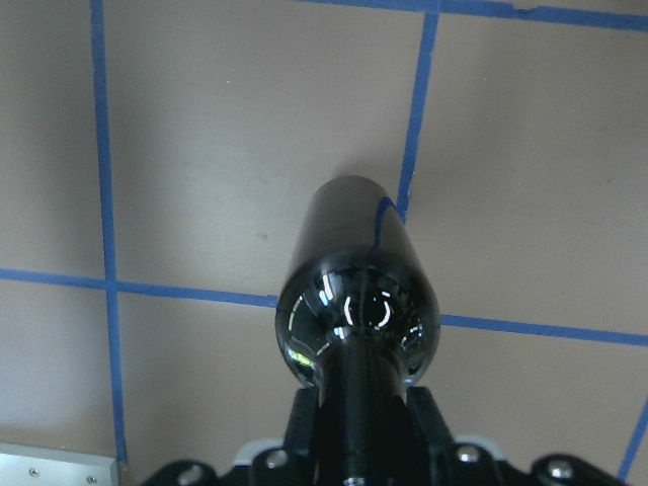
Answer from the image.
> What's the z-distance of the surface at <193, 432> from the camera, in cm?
45.3 centimeters.
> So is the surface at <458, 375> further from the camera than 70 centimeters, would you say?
No.
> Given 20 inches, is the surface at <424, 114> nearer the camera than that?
Yes.
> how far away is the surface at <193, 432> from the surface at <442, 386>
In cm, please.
24.2 centimeters.
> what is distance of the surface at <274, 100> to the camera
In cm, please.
35.0 centimeters.
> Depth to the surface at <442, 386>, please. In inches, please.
16.5 inches.
